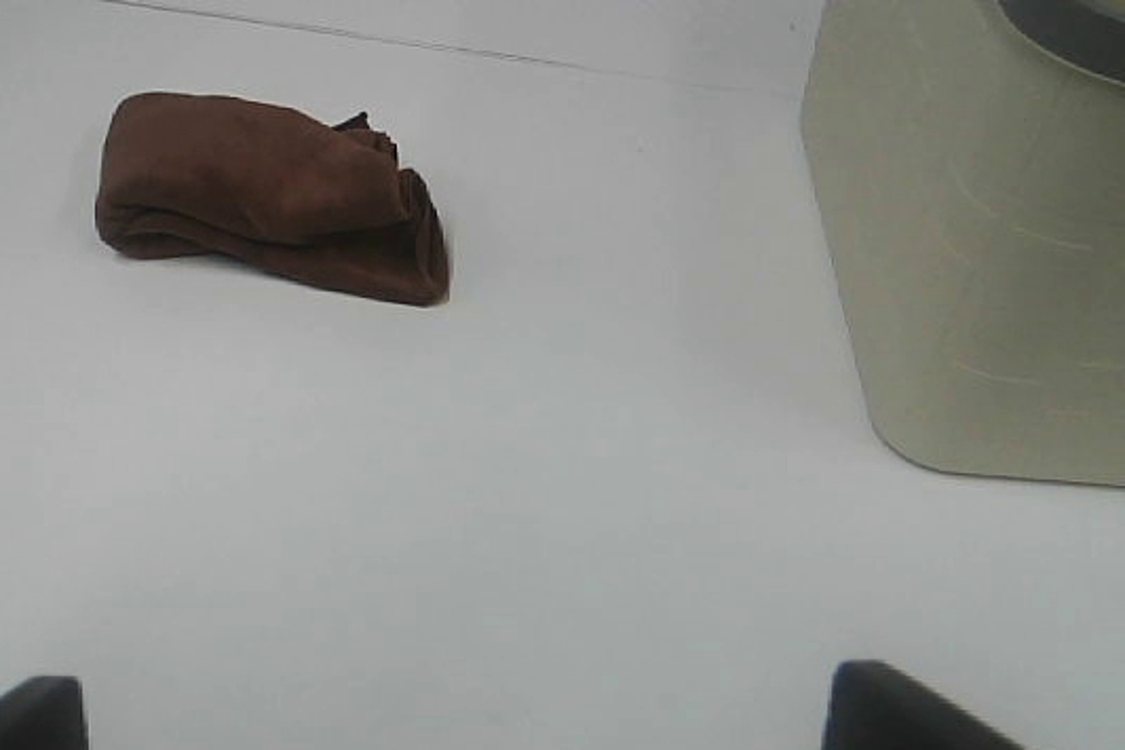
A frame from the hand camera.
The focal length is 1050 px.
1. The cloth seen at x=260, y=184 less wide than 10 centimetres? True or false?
True
